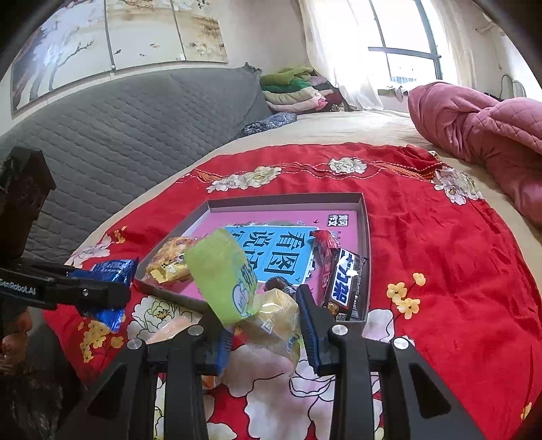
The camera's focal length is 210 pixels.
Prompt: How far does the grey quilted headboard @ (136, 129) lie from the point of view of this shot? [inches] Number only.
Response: 26.0

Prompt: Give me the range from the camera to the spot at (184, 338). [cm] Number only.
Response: 7.1

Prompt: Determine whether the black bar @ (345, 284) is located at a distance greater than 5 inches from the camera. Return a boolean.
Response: true

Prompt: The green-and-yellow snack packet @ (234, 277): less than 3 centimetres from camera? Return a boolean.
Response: false

